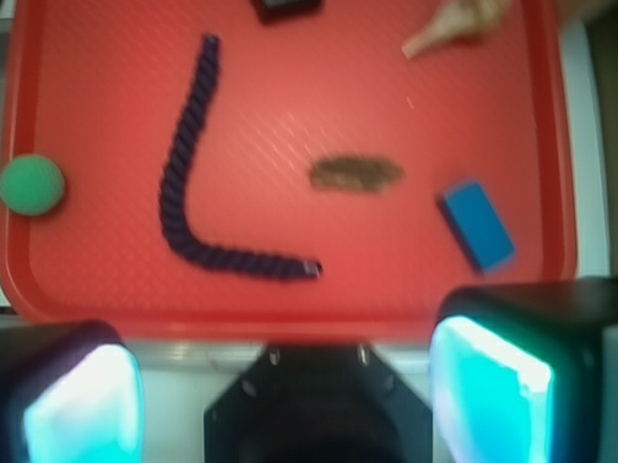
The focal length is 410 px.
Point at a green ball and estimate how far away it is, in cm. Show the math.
Location: (31, 185)
Opposite edges: (9, 207), (53, 163)
Apparent span = √((53 − 9)² + (207 − 163)²) = 62 px
Real span ≈ 3.8 cm
Depth = focal length × real span ÷ apparent span = 410 × 3.8 ÷ 62 = 25.1 cm
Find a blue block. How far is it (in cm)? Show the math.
Location: (466, 207)
Opposite edges: (456, 189), (498, 265)
Apparent span = √((498 − 456)² + (265 − 189)²) = 87 px
Real span ≈ 5.8 cm
Depth = focal length × real span ÷ apparent span = 410 × 5.8 ÷ 87 = 27.3 cm
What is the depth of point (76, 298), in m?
0.266
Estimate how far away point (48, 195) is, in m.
0.251
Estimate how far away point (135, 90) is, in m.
0.278
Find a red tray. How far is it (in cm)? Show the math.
Location: (118, 5)
Opposite edges: (4, 134), (567, 134)
Apparent span = 567 − 4 = 563 px
Real span ≈ 38.6 cm
Depth = focal length × real span ÷ apparent span = 410 × 38.6 ÷ 563 = 28.1 cm
